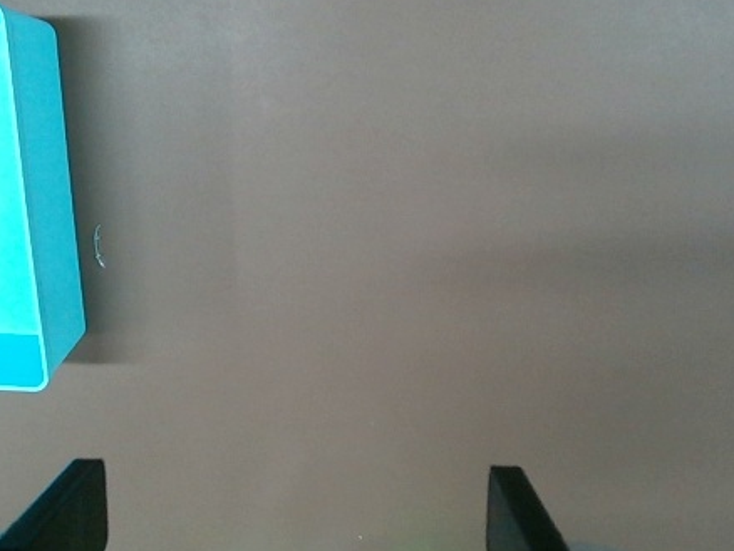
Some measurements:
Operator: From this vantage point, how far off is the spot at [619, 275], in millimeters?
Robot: 626 millimeters or so.
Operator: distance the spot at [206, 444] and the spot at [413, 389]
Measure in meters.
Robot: Estimated: 0.225 meters.
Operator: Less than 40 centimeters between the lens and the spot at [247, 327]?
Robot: No.
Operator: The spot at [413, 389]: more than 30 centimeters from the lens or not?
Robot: Yes.
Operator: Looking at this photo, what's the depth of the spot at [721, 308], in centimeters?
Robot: Approximately 63.5 centimeters.
